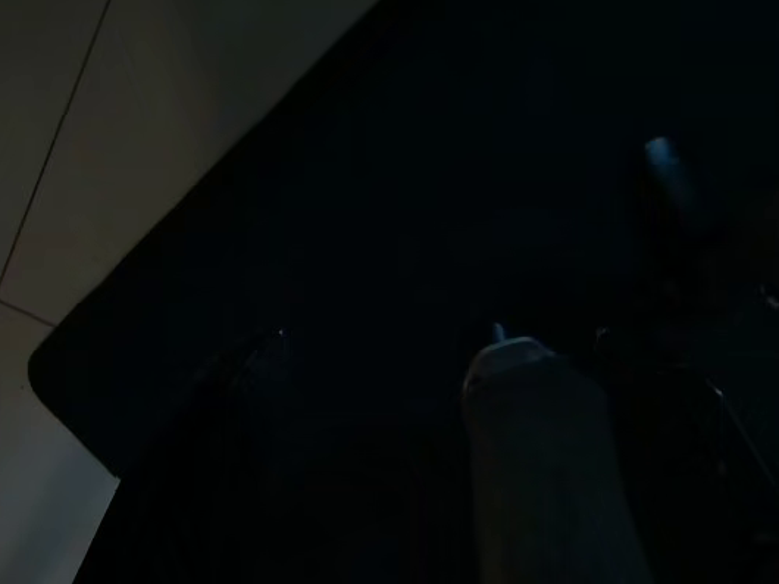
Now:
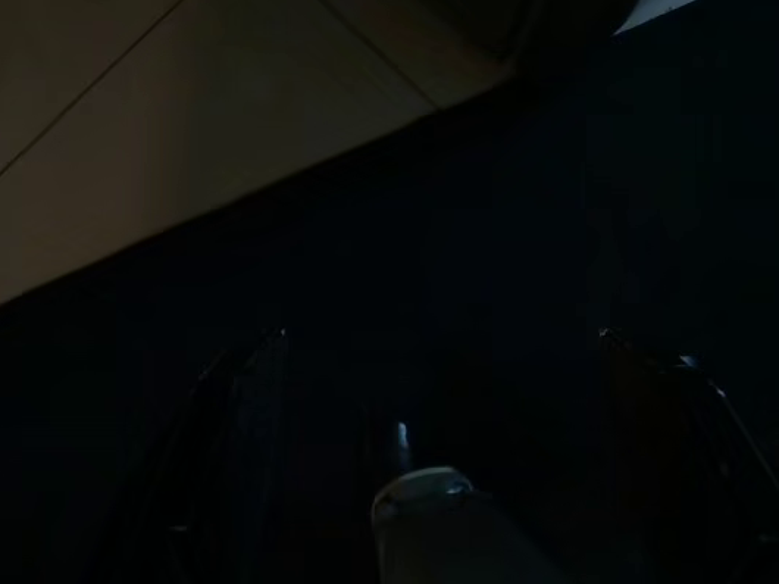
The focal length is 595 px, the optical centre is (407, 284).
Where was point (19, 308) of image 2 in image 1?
[116, 279]
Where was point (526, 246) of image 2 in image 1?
[592, 34]
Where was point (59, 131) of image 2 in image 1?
[78, 95]
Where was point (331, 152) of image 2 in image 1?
[357, 11]
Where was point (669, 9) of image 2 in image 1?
out of view
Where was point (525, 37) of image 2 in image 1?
out of view
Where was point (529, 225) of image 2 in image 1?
[589, 11]
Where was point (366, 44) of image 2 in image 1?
out of view
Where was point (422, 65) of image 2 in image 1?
out of view
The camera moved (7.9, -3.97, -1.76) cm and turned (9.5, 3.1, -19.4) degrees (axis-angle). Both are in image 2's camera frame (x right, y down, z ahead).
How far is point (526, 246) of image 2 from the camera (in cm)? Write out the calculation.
Same point in image 1: (592, 34)
Lens distortion: small
Without the rotation = (592, 34) rotated by (-9.5, -3.1, 19.4) degrees = (602, 209)
Shift in x = 602 - 526 = 76 px
Pixels from centre = 602 - 407 = 195 px
Depth = (focal length * move right - pixels from centre * move ahead) / shift = (595 * 7.9 - 195 * (-1.76)) / 76 = (4700.5 - (-343.2)) / 76 = 5043.7 / 76 = 66.4 cm
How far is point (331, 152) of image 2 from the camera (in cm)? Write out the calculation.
Same point in image 1: (357, 11)
Lens distortion: small
Without the rotation = (357, 11) rotated by (-9.5, -3.1, 19.4) degrees = (401, 115)
Shift in x = 401 - 331 = 70 px
Pixels from centre = 401 - 407 = -6 px
Depth = (focal length * move right - pixels from centre * move ahead) / shift = (595 * 7.9 - (-6) * (-1.76)) / 70 = (4700.5 - 10.56) / 70 = 4689.94 / 70 = 67.0 cm
